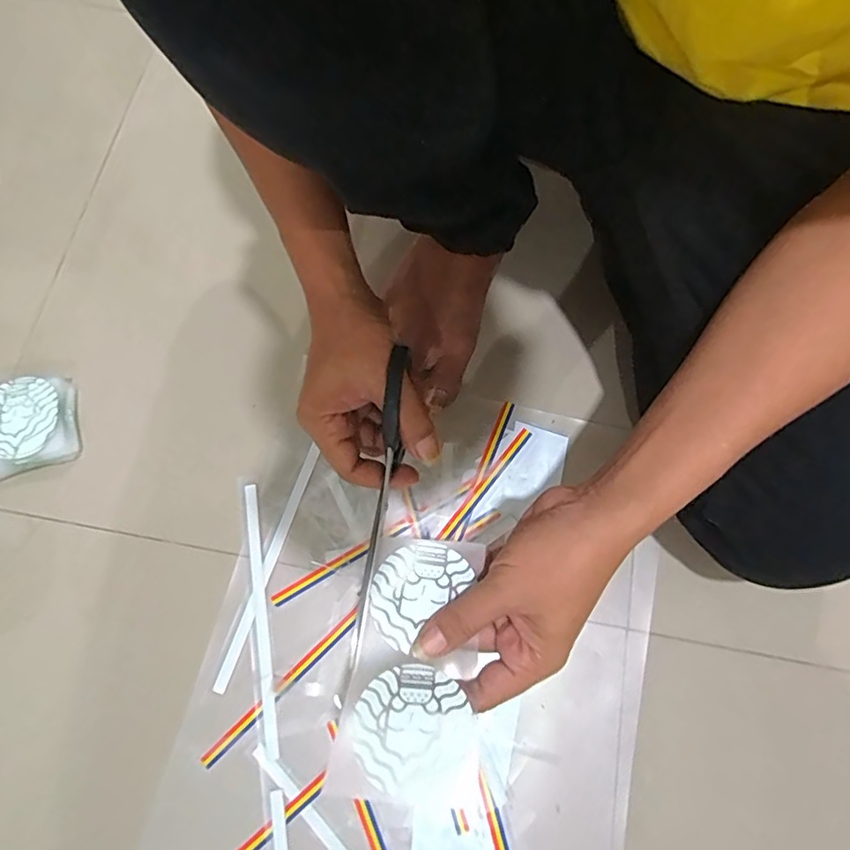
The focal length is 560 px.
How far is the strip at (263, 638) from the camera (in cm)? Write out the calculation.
Opposite edges: (250, 483), (270, 761)
Real span: about 23.7 cm
Span in the image = sqrt((270 - 250)^2 + (761 - 483)^2) = 279 px
Distance = focal length * real span / span in the image = 560 * 23.7 / 279 = 47.6 cm
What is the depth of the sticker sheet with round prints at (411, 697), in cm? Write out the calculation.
Opposite edges: (440, 540), (396, 806)
Real span: about 16.1 cm
Span in the image = sqrt((440 - 396)^2 + (806 - 540)^2) = 270 px
Distance = focal length * real span / span in the image = 560 * 16.1 / 270 = 33.4 cm
